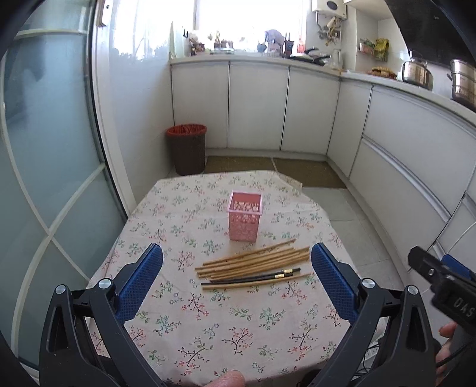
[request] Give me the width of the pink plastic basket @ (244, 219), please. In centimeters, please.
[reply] 6.9 cm, roughly.
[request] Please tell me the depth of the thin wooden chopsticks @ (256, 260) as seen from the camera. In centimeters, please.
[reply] Looks like 40.2 cm.
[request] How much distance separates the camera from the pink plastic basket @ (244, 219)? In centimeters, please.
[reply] Approximately 40.7 cm.
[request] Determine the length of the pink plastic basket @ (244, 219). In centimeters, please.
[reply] My estimate is 12.2 cm.
